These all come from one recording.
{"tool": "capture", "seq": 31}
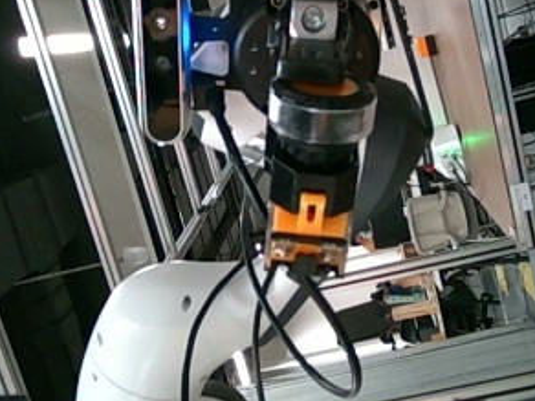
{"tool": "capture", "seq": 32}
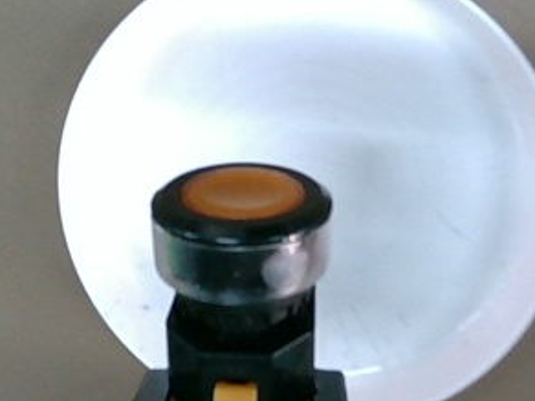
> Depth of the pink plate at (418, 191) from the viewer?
around 0.27 m
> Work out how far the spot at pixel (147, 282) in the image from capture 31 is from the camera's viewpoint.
around 0.56 m
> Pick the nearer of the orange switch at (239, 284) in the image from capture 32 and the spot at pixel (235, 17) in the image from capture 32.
the orange switch at (239, 284) in the image from capture 32
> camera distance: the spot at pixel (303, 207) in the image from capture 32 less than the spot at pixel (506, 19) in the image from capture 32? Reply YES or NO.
YES
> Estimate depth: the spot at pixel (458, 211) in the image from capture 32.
around 0.26 m
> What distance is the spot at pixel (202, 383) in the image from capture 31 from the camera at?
around 0.54 m
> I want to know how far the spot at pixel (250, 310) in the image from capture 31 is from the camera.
around 0.54 m
